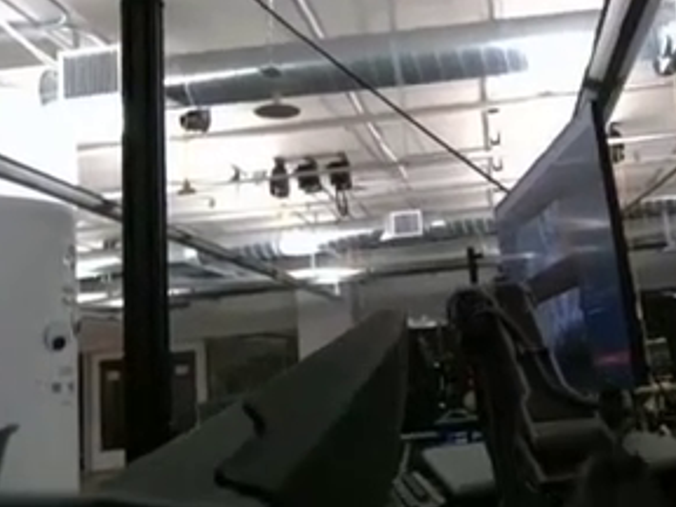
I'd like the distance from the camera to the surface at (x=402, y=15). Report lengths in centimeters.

385.5cm

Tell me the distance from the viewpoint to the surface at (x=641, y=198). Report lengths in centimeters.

505.9cm

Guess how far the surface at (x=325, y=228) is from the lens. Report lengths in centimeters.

544.8cm

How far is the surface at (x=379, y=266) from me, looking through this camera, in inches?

213.3in

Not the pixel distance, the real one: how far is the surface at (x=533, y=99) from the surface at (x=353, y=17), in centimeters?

154.2cm

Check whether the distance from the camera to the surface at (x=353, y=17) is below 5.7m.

yes

